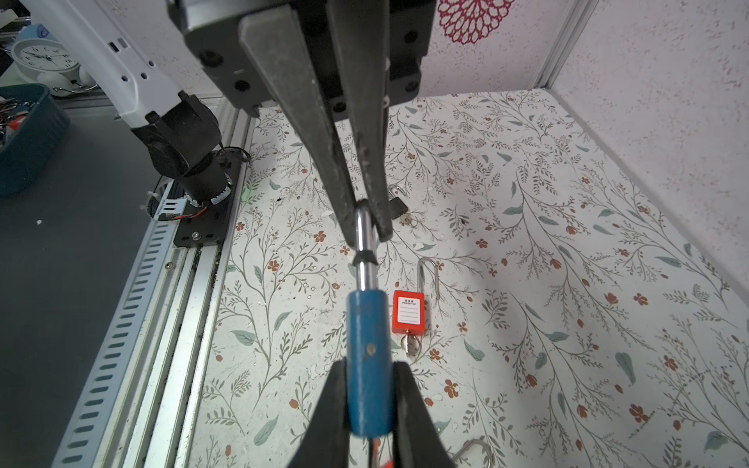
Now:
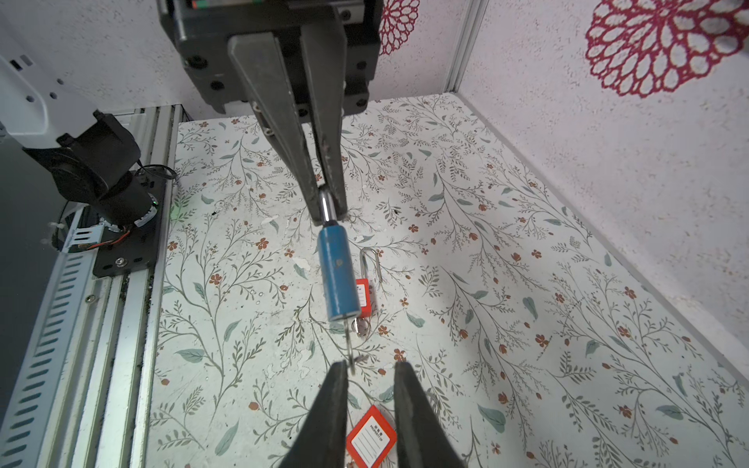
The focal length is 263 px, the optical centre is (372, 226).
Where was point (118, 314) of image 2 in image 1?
[188, 284]
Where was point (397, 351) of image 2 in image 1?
[448, 382]
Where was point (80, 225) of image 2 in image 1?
[169, 196]
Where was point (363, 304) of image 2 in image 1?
[416, 322]
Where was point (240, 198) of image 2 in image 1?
[304, 187]
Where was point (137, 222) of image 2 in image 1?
[213, 200]
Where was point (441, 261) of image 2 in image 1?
[512, 288]
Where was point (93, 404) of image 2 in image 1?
[160, 364]
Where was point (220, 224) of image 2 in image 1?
[283, 210]
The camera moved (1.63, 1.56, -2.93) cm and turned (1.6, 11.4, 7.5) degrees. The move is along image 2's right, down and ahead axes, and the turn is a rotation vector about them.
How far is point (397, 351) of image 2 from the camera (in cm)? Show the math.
In image 1: (448, 382)
Lens distortion: small, but non-square pixels can throw off triangulation
Depth by eye ≈ 33.6 cm
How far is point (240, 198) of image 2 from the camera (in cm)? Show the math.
In image 1: (304, 187)
Lens distortion: small
Without the rotation = (304, 187) rotated by (-1.6, -11.4, -7.5) degrees = (240, 205)
Disparity in y = 205 - 198 = 7 px, too small to triangulate
Depth by eye ≈ 46.0 cm
